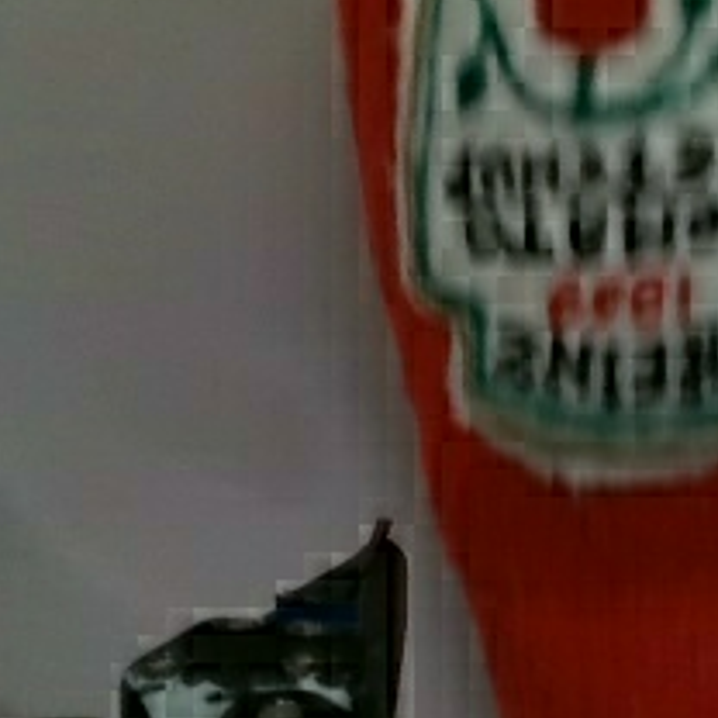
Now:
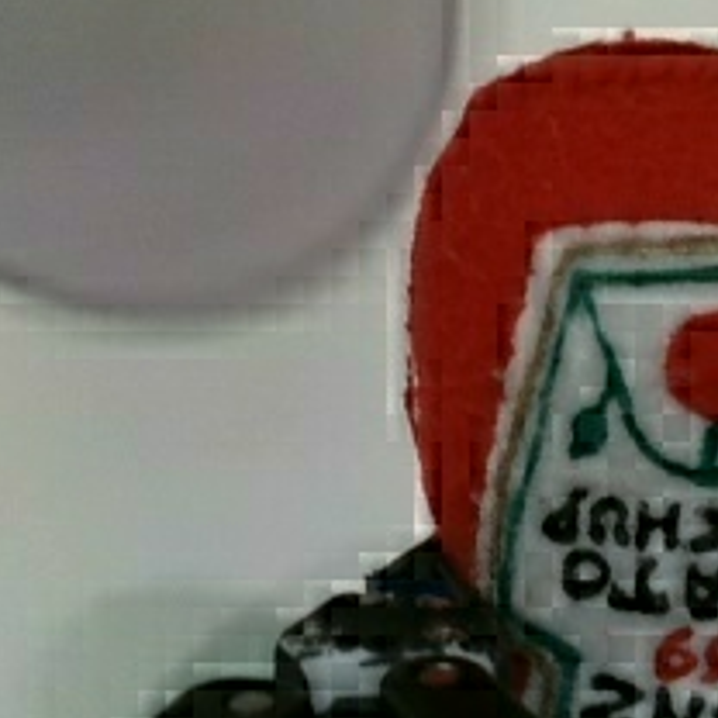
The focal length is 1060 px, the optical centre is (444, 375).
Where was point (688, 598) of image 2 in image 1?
moved
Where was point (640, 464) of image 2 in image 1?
moved
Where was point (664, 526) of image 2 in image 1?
moved
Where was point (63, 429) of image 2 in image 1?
out of view
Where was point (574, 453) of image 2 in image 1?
moved
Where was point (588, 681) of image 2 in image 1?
moved
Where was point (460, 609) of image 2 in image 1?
on the gripper
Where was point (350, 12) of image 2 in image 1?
out of view
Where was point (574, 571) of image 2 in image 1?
moved
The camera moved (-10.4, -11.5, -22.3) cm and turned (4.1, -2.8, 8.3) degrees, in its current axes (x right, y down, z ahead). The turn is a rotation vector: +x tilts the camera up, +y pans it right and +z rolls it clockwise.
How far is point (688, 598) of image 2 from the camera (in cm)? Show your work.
In image 1: it moved, so can't triangulate
Depth by eye ≈ 12.6 cm
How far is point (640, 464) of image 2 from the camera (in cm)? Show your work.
In image 1: it moved, so can't triangulate
Depth by eye ≈ 12.6 cm
